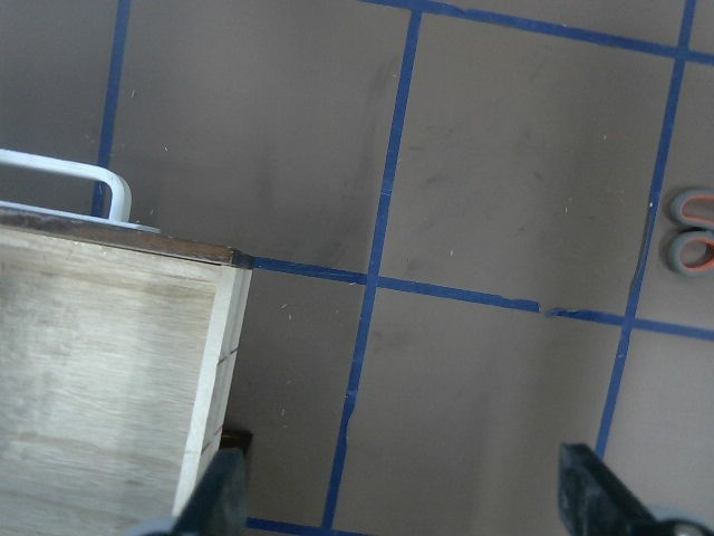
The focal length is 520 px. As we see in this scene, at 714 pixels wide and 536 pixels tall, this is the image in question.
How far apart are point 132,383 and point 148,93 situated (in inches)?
9.67

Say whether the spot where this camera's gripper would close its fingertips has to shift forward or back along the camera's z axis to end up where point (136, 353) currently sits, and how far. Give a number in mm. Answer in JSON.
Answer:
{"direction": "forward", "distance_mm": 179}

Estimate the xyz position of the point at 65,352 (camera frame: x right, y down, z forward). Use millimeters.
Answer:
(-191, 54, 337)

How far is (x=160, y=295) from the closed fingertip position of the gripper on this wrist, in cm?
23.3

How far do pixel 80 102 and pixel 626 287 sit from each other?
503 mm

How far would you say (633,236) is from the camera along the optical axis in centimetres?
46.4

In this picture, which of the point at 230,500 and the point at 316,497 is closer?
the point at 230,500

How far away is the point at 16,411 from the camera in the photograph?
0.334 meters

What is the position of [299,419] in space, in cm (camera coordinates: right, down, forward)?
(-5.3, 13.5, 46.8)

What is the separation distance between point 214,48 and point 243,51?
0.96 inches

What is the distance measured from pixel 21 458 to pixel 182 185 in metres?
0.234

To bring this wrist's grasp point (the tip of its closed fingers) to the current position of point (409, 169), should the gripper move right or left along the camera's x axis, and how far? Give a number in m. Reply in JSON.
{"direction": "right", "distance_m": 0.032}

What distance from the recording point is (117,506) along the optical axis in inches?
13.31

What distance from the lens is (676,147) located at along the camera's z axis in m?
0.458

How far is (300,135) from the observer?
44.4 cm

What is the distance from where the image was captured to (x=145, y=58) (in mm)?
434

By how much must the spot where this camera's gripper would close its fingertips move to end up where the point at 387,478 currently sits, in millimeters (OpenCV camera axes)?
(15, 134, 316)

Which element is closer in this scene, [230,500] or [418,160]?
[230,500]

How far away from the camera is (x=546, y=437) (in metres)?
0.479

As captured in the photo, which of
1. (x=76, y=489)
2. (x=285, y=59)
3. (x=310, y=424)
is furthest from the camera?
(x=310, y=424)

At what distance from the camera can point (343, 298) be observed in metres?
0.459

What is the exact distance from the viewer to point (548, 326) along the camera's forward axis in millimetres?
469

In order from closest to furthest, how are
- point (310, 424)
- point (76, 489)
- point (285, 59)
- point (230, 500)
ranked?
point (230, 500) < point (76, 489) < point (285, 59) < point (310, 424)

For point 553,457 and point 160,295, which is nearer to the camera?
point 160,295

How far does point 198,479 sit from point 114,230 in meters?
0.149

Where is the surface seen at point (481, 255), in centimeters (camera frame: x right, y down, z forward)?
(10.9, -1.3, 46.0)

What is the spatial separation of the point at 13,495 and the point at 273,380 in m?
0.203
